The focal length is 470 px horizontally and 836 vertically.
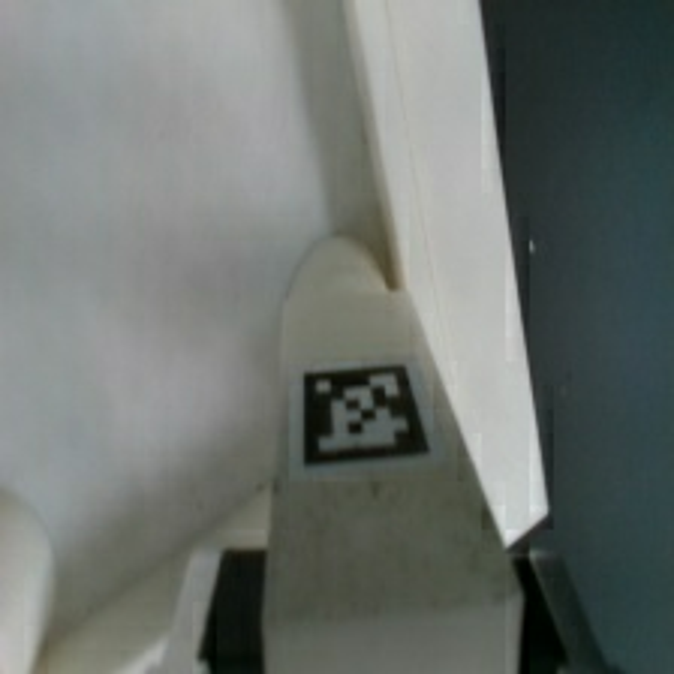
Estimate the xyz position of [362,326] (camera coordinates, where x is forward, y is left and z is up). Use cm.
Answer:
(9.8, -0.4, 0.1)

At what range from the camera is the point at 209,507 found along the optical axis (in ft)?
0.50

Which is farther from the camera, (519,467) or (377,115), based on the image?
(519,467)

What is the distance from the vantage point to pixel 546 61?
144 mm

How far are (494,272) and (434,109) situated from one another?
0.095ft

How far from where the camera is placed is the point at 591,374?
0.542 ft

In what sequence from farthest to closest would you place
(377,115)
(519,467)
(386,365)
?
(519,467), (377,115), (386,365)

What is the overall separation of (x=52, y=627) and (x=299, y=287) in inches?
4.06

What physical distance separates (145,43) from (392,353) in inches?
3.36

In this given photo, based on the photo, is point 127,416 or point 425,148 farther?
point 127,416

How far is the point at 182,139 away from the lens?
0.13 meters

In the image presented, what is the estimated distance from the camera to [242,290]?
0.14 metres

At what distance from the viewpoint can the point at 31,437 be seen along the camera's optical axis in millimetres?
143

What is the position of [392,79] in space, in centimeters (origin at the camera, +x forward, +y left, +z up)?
(11.1, -1.2, 3.3)

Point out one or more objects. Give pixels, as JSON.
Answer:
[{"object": "leg", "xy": [368, 422]}]

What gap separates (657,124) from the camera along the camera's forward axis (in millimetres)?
152

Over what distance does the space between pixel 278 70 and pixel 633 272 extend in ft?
0.40

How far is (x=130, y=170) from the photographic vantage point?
0.13 meters
